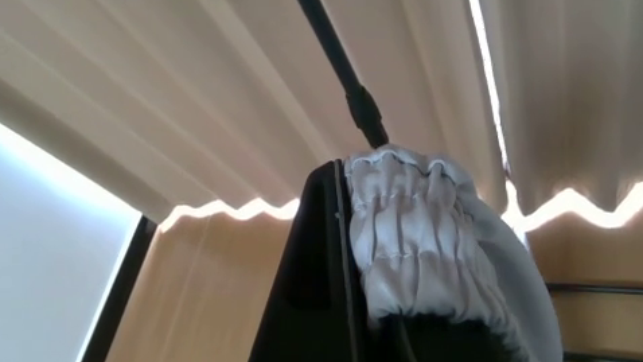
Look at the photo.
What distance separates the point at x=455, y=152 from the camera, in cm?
about 103.1 centimetres
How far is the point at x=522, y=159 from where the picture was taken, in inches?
about 38.1 inches
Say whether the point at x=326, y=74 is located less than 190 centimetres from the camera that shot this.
yes
